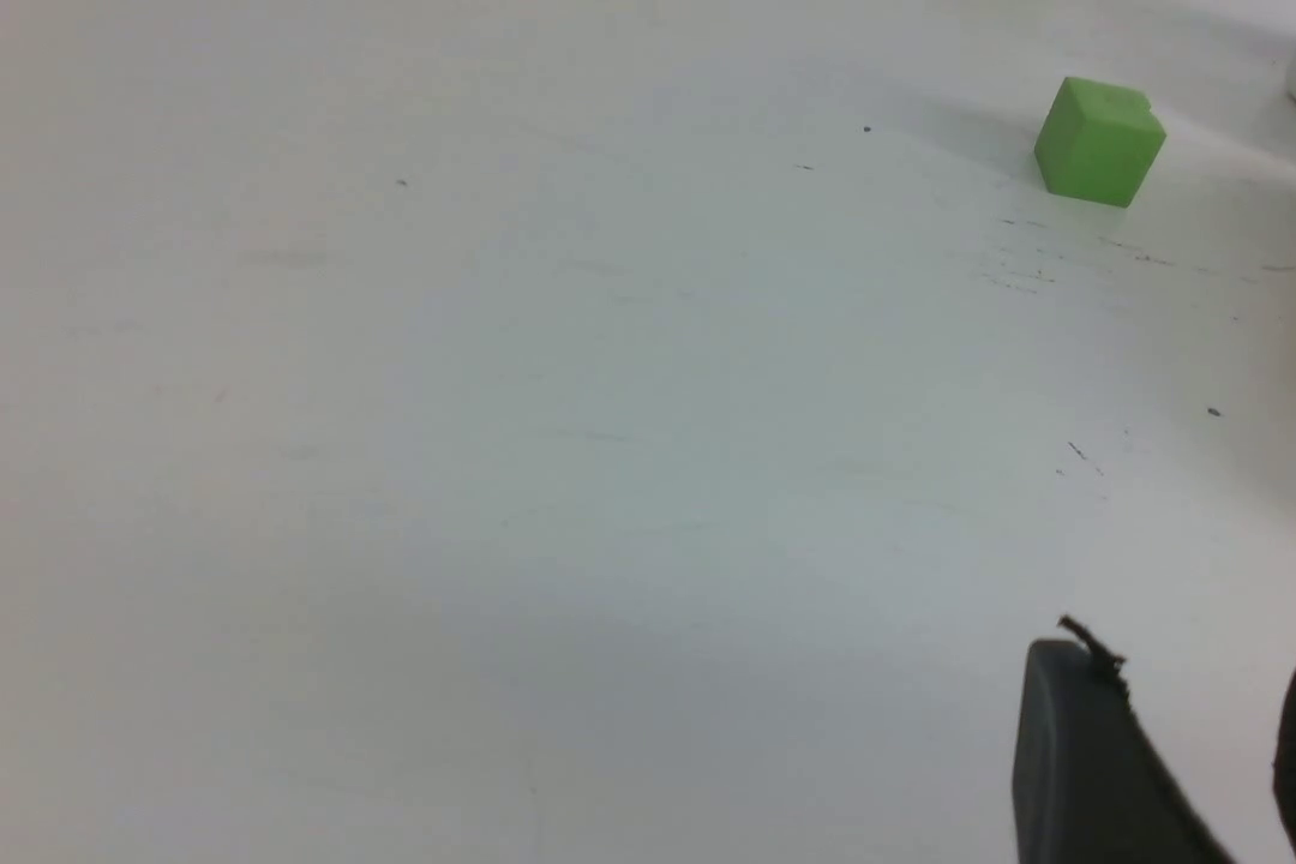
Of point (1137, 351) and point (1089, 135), point (1137, 351) is lower.
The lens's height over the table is 0.192 metres.
